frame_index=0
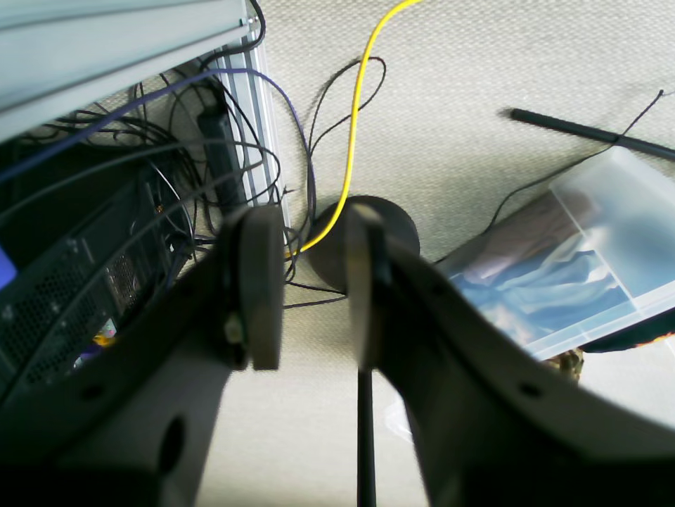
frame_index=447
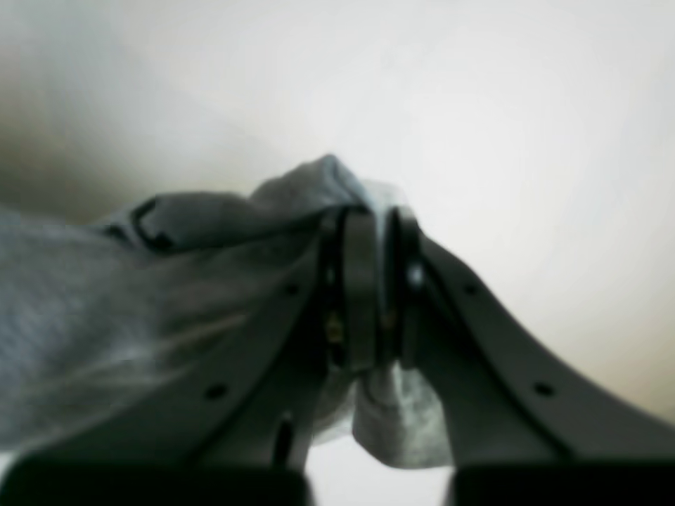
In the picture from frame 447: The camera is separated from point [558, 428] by 4.9 cm.
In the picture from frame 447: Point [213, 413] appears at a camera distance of 5.7 cm.
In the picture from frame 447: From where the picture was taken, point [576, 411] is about 5.2 cm away.
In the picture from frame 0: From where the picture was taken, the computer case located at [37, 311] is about 33.8 cm away.
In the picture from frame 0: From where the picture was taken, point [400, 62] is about 53.1 cm away.
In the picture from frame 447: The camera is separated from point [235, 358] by 6.8 cm.
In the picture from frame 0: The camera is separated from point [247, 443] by 103.9 cm.
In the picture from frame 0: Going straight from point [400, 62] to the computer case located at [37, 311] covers 51.6 cm.
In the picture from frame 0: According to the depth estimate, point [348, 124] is 57.7 cm from the camera.
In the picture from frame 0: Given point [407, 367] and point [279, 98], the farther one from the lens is point [279, 98].
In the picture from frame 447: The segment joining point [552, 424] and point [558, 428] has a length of 0.1 cm.
